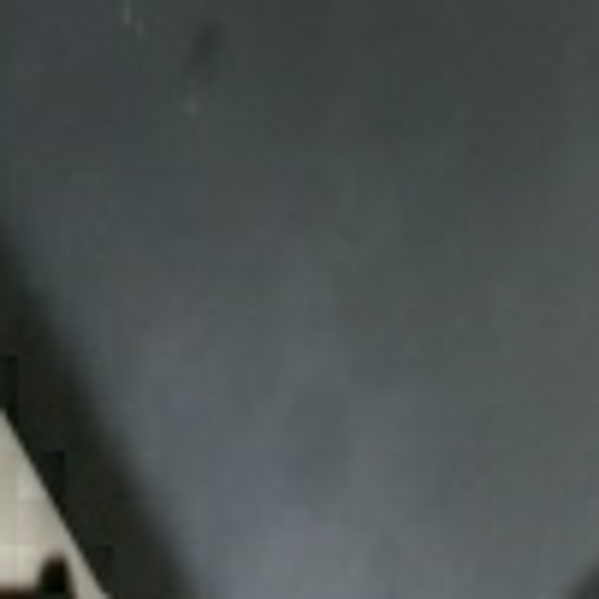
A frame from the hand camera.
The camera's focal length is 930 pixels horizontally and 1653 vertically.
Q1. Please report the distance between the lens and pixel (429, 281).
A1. 0.195 m

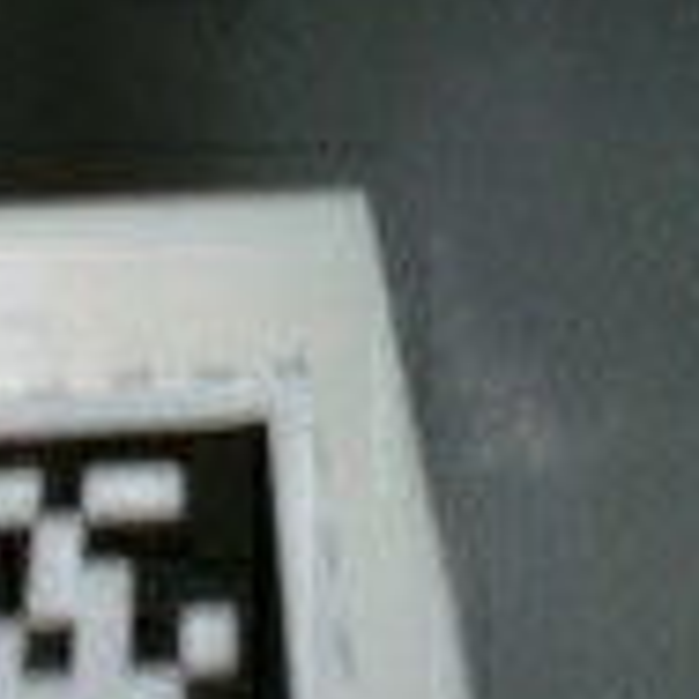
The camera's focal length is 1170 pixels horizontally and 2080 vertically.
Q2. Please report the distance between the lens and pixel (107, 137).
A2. 0.132 m

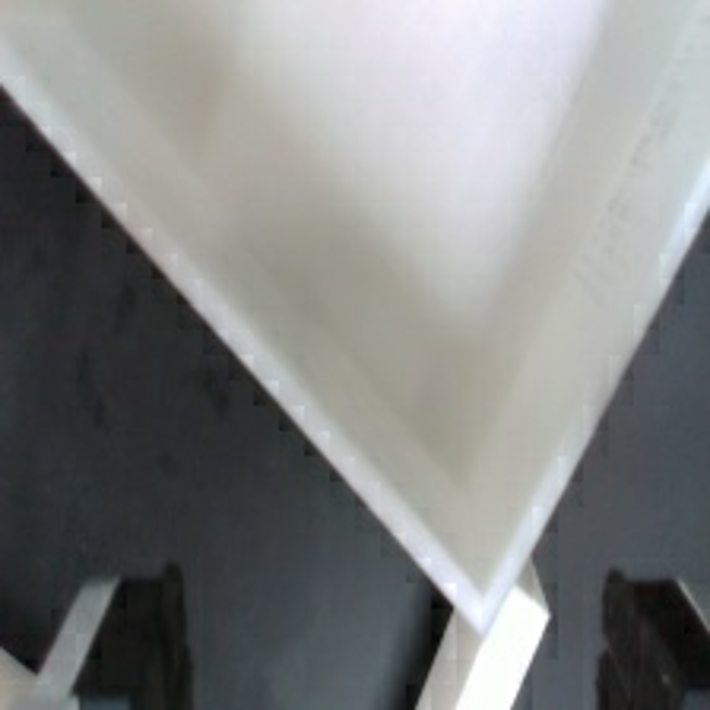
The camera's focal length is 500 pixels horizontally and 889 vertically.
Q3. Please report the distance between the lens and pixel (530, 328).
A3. 0.119 m

